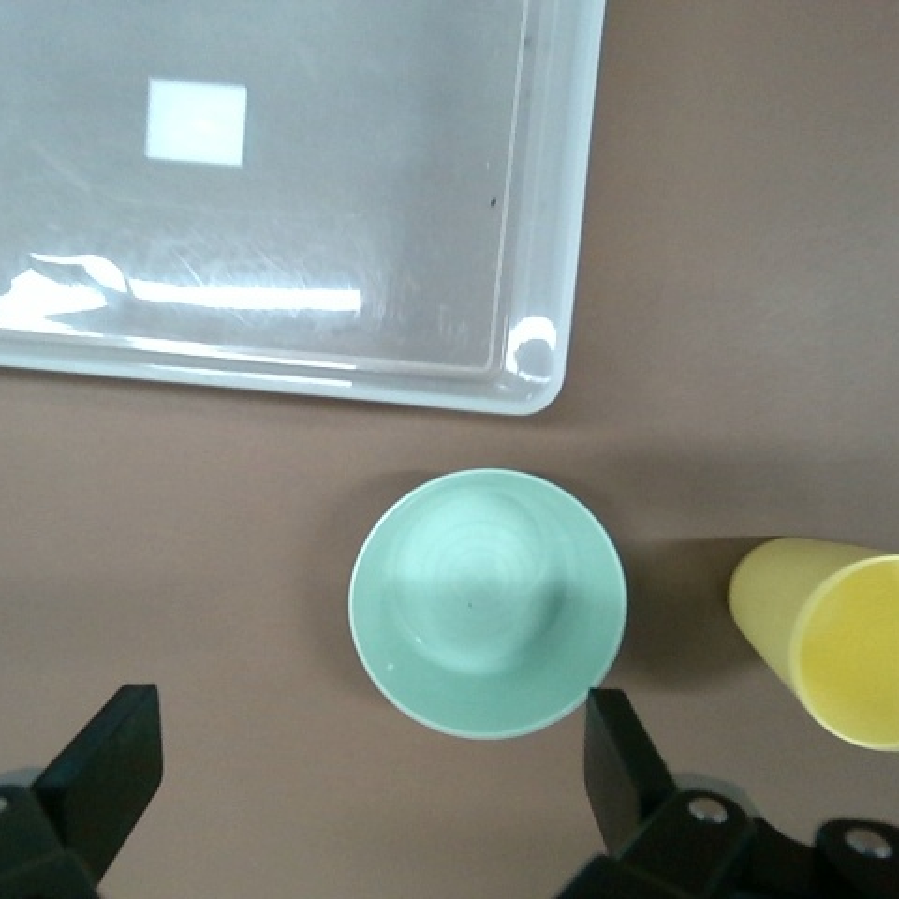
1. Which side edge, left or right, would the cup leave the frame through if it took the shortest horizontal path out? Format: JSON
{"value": "right"}
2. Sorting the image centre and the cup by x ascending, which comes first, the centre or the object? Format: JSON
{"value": "the centre"}
